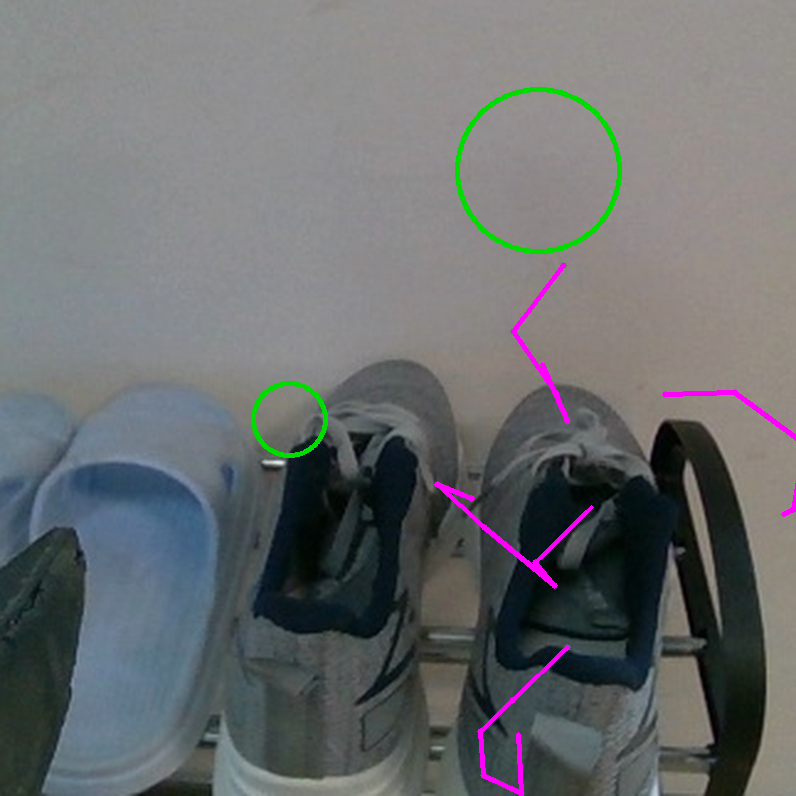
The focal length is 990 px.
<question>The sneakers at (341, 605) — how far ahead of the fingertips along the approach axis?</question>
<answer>Close to 6.9 inches.</answer>
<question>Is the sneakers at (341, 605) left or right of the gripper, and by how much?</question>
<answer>Maybe 1.3 inches left.</answer>
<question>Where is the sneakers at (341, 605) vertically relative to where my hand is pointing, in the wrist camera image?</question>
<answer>Move 7.1 inches down.</answer>
